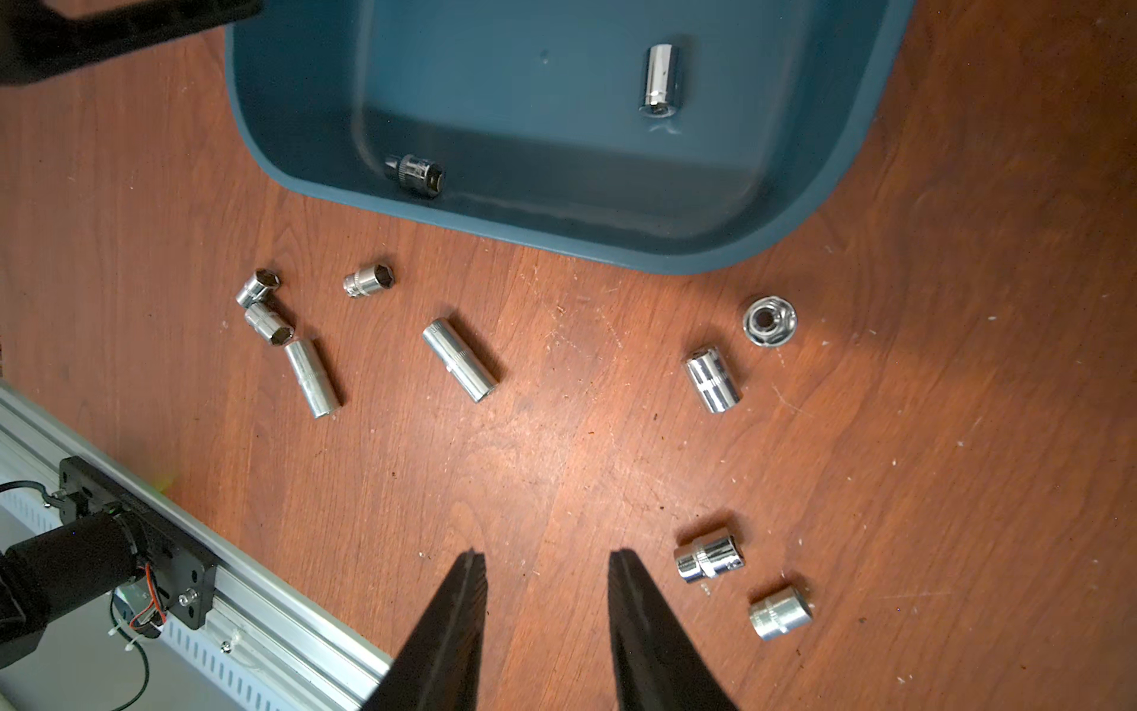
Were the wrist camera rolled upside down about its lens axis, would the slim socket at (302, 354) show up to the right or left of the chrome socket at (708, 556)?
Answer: right
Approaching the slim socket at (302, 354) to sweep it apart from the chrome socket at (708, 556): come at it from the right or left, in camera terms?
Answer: right
